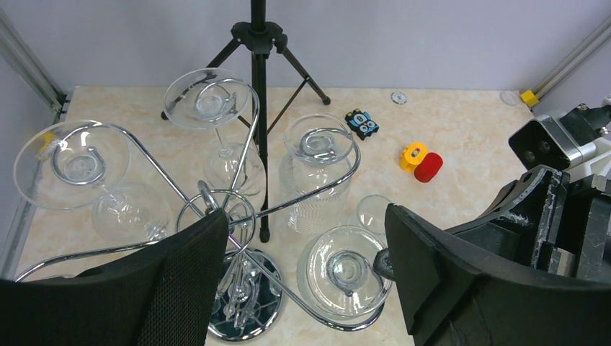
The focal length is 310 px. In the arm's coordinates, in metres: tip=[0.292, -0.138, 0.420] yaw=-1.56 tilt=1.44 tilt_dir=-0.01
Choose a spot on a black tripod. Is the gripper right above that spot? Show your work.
Black tripod: at (257, 34)
Where the gripper would land: (271, 321)
Offset right in the picture ≈ -0.053 m
Offset up in the picture ≈ 0.310 m
Picture right, in the arm's axes = (cos(yaw), sin(yaw)) = (cos(-1.56), sin(-1.56)) = (0.011, -1.000)
Picture up, in the arm's axes = (-sin(yaw), cos(yaw)) = (1.000, 0.011)
Move = offset right * picture right + offset up * picture up = -0.053 * (0.011, -1.000) + 0.310 * (1.000, 0.011) = (0.309, 0.056) m
Target = tip + move = (0.292, -0.138) + (0.309, 0.056) = (0.601, -0.082) m
Length of the move = sqrt(0.309^2 + 0.056^2) = 0.314 m
Lined up (within 0.02 m)? 0.314 >= 0.02, so no
